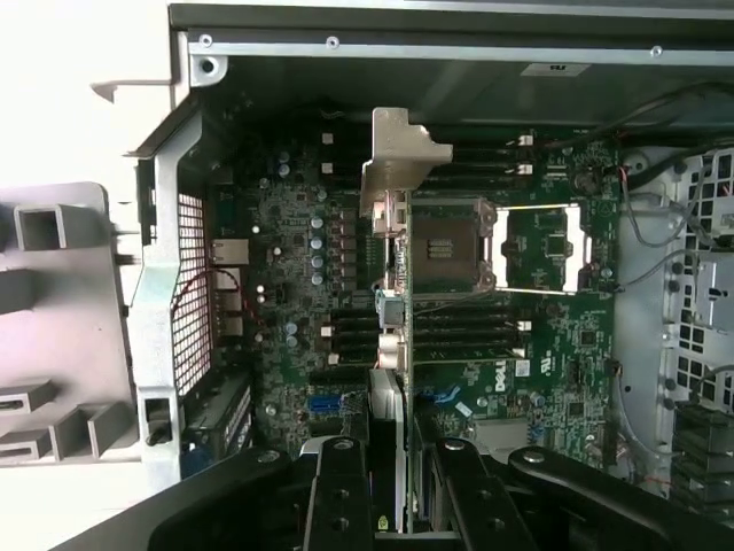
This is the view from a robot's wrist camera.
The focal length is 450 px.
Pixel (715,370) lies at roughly 338 mm from the camera.
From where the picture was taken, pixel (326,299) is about 340 mm away.
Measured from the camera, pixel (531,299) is 352 mm away.
